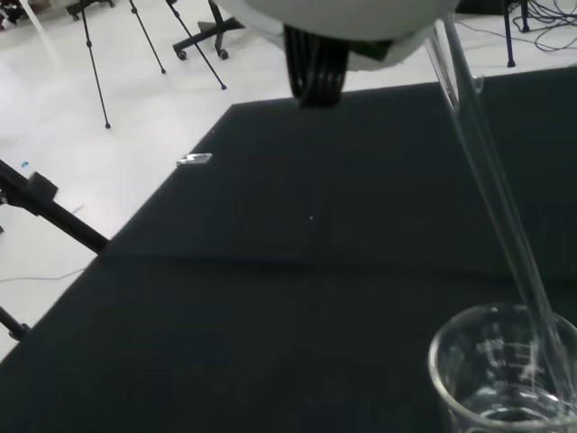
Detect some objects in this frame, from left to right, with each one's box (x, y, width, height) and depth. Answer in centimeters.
1. black tripod: [0, 161, 108, 180], 56.8 cm
2. black office chair base: [173, 0, 71, 60], 338.3 cm
3. small clear plastic object: [177, 153, 36, 14], 70.8 cm
4. clear glass beaker: [428, 304, 149, 129], 28.7 cm

